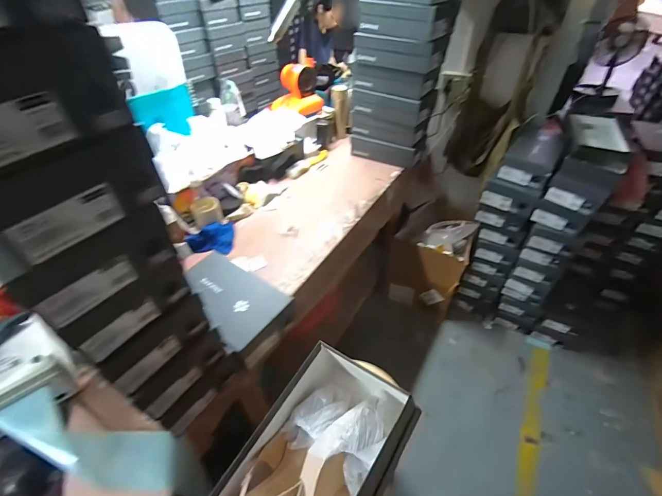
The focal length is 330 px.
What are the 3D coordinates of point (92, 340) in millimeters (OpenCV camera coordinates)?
(-327, 127, 448)

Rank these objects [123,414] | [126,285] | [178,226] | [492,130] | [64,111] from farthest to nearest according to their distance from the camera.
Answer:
1. [492,130]
2. [178,226]
3. [123,414]
4. [126,285]
5. [64,111]

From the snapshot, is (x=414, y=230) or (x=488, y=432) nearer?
(x=488, y=432)

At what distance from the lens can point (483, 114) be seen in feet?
4.429

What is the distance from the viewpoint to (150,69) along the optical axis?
1.136 metres

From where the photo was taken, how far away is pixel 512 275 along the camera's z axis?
1.393m

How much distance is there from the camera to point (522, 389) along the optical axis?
140.7cm

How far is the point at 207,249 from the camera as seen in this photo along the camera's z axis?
1032 mm

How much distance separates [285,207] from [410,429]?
2.895 feet

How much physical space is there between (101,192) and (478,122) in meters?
1.414

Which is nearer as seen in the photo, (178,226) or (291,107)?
(178,226)

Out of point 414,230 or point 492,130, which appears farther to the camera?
point 414,230

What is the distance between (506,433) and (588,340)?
56.9 cm

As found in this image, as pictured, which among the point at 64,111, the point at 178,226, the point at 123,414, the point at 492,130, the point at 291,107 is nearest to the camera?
the point at 64,111

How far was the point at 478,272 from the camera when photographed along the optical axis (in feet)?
4.986

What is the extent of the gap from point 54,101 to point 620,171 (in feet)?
4.404

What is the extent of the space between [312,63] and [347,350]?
1388 mm

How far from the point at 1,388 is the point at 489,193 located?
4.739 ft

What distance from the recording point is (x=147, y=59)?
111.6 centimetres

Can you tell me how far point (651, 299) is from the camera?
139.2cm

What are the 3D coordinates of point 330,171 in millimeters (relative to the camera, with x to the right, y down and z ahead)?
(-1, -333, 1425)

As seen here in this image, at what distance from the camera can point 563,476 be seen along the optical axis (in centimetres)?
120.4

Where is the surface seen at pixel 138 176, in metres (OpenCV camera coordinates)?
(-0.239, -0.089, 0.406)
